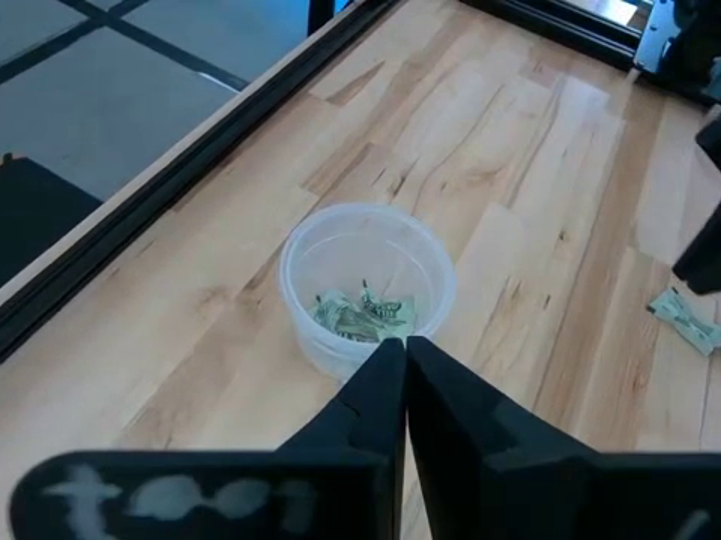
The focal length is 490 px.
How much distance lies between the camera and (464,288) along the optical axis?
39.9 cm

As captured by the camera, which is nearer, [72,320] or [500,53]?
[72,320]

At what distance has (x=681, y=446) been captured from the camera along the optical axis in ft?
1.141

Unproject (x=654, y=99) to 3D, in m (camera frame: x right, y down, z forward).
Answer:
(0.367, -0.213, 0.602)

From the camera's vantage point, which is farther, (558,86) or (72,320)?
(558,86)

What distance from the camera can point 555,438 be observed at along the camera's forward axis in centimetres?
6.2

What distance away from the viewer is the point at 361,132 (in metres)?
0.489

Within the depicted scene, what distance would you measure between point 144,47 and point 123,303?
193.6cm

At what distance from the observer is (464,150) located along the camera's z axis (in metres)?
0.495

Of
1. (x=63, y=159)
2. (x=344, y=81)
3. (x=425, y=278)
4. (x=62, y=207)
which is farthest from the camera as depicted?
(x=63, y=159)

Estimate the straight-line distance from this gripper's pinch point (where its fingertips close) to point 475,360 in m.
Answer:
0.270

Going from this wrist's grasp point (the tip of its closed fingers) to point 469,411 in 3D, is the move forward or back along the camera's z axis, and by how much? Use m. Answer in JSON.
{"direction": "back", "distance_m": 0.040}

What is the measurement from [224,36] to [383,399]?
226.8cm

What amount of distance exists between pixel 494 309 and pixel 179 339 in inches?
9.49

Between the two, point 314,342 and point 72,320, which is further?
point 72,320

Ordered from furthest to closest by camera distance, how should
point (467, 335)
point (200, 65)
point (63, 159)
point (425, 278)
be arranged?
1. point (200, 65)
2. point (63, 159)
3. point (467, 335)
4. point (425, 278)

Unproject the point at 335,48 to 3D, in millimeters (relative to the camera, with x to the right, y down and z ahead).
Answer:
(-28, -249, 549)

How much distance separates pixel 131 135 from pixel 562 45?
144.5 cm

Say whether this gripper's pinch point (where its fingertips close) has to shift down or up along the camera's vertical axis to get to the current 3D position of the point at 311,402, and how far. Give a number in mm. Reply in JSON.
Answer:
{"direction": "down", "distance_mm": 70}

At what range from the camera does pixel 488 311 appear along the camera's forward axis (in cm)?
39.0

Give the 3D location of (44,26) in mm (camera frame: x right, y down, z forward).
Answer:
(-1235, -953, 1906)

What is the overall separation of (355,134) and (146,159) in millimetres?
1314

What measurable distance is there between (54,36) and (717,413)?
2330 millimetres

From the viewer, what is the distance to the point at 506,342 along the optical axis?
1.233ft

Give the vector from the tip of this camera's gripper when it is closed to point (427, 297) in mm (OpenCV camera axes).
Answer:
(33, -2, 209)

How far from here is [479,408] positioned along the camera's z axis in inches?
2.75

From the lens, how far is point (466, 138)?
50.6 cm
